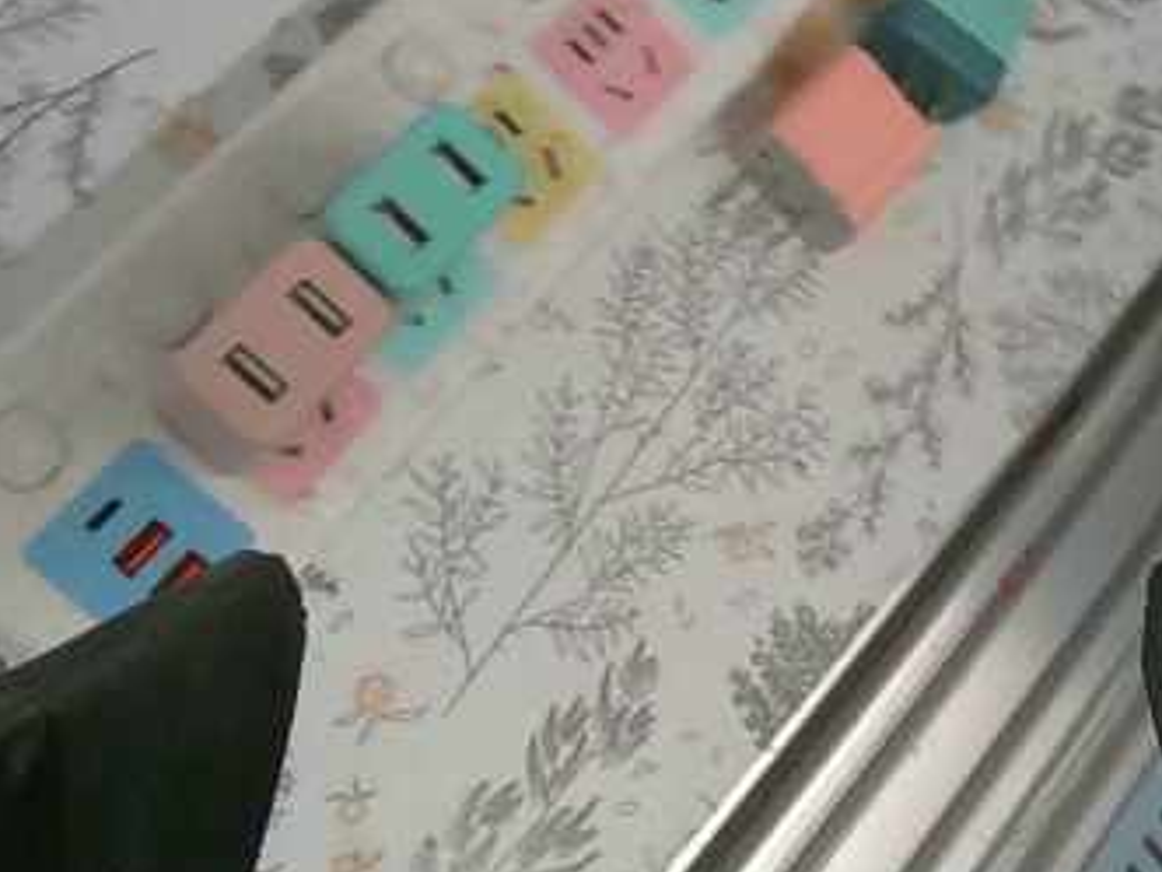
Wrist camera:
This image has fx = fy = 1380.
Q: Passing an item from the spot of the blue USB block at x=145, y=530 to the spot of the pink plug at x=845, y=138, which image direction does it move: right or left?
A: Right
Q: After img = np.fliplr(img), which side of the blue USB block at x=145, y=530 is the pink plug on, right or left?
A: Left
